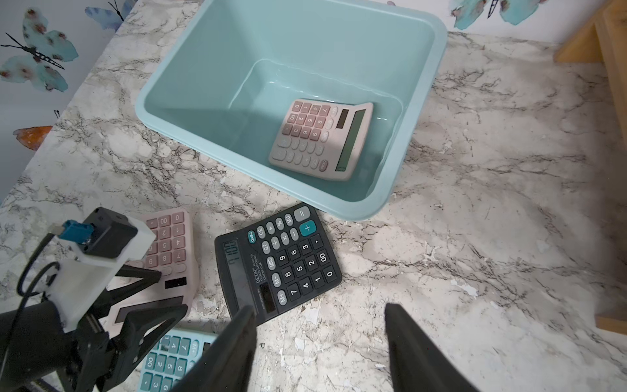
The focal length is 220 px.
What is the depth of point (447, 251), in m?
0.287
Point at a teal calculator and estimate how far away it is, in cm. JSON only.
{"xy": [173, 357], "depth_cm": 27.8}
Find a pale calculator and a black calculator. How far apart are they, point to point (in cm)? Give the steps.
Pale calculator: at (323, 131), depth ≈ 33.5 cm
Black calculator: at (277, 262), depth ≈ 29.3 cm
Offset in the image plane ≈ 18.5 cm
Depth offset = 33.5 - 29.3 = 4.2 cm
Distance = √(offset in the image plane² + depth offset²) = √(18.5² + 4.2²) = 19.0 cm
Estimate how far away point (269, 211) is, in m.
0.338
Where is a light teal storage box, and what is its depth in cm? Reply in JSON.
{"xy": [255, 55], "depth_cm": 35.1}
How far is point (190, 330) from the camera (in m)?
0.287
